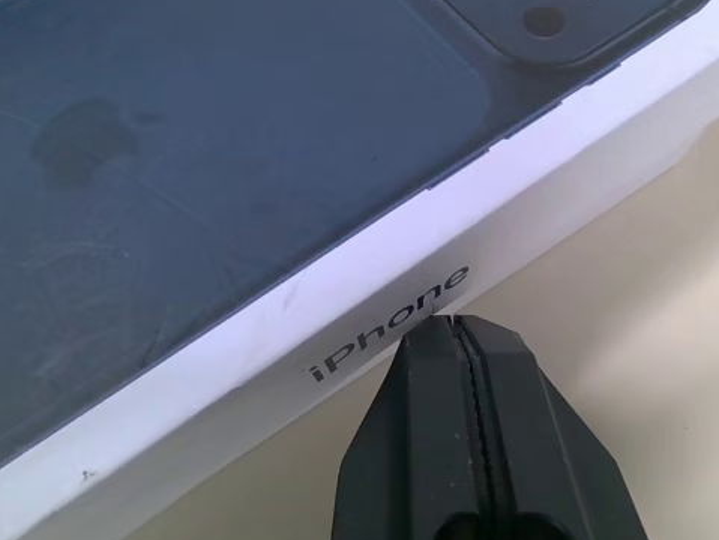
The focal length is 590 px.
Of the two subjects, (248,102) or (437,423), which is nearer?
(437,423)

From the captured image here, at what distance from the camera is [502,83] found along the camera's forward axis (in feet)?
0.29

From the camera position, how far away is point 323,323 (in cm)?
7.6

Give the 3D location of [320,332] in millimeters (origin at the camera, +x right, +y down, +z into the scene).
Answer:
(-5, 8, 76)

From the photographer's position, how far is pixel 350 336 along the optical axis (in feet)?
0.28

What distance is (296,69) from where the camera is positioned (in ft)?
0.30

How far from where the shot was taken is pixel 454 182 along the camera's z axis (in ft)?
0.27

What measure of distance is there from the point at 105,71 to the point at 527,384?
0.262 feet

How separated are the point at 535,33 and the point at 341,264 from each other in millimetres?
47

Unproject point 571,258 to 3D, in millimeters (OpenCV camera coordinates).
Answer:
(44, -2, 121)

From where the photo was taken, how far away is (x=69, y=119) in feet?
0.31

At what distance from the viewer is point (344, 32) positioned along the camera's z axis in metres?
0.09

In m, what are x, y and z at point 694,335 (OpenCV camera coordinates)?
(0.067, 0.013, 0.113)

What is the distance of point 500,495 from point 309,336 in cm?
3.1

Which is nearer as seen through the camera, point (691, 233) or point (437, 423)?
point (437, 423)

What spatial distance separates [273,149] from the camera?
0.287 ft

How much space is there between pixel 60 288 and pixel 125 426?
0.073ft

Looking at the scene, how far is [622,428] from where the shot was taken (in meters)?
0.11

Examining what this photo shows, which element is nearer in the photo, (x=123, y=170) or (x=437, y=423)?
(x=437, y=423)

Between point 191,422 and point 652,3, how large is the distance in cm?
9.1
